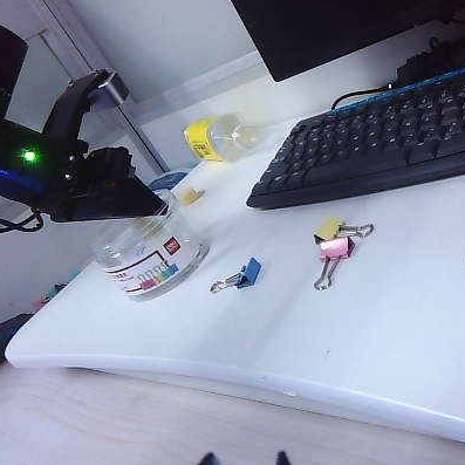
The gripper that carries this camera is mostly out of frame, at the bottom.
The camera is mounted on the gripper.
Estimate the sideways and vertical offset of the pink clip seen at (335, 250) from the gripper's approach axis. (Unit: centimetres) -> 3.0 centimetres right, then 12.6 centimetres down
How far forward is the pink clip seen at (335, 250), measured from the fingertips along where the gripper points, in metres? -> 0.281 metres
